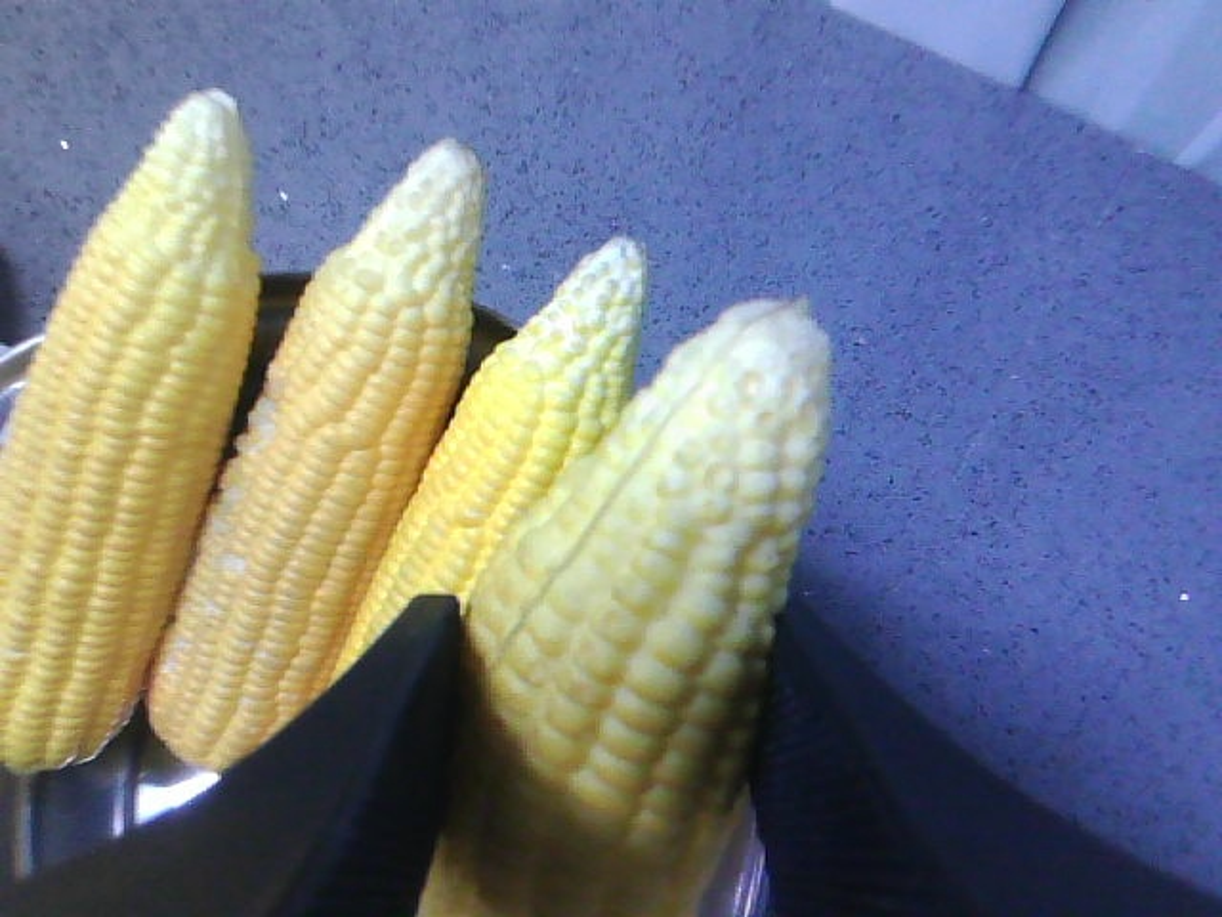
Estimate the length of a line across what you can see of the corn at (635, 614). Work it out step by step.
Physical span ~ 3.3 cm
Opposite edges: (480, 577), (767, 646)
Span in the image = sqrt((767 - 480)**2 + (646 - 577)**2) = 295 px
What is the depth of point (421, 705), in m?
0.091
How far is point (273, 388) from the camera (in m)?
0.219
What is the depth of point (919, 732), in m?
0.086
